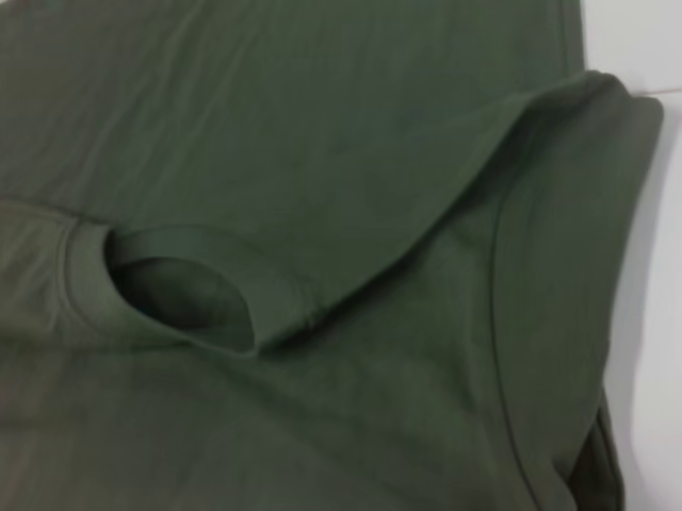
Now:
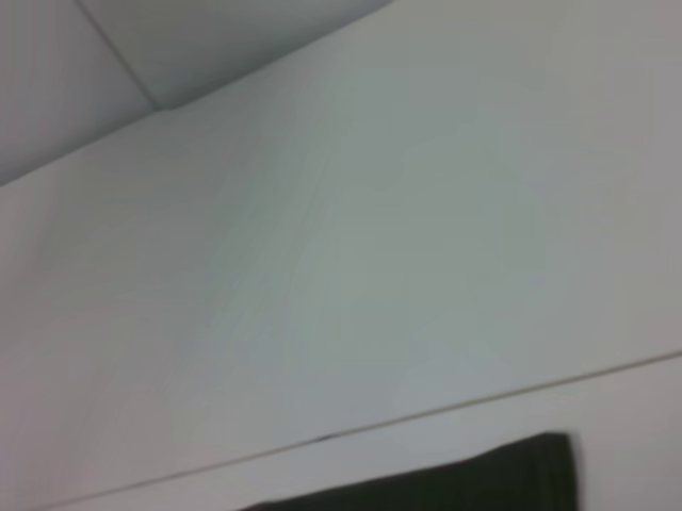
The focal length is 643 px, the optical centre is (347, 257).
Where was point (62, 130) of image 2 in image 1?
out of view
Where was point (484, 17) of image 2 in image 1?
out of view
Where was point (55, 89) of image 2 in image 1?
out of view
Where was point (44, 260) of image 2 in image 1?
out of view
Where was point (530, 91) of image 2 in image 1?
out of view
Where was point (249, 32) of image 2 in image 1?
out of view
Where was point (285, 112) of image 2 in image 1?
out of view
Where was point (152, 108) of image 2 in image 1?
out of view
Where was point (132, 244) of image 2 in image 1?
out of view
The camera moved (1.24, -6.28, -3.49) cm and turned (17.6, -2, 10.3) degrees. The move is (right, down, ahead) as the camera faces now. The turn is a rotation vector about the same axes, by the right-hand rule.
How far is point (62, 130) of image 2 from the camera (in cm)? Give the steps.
In image 1: out of view, so can't triangulate
Depth by eye ≈ 95.0 cm
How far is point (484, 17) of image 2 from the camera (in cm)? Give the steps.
In image 1: out of view, so can't triangulate
Depth by eye ≈ 65.8 cm
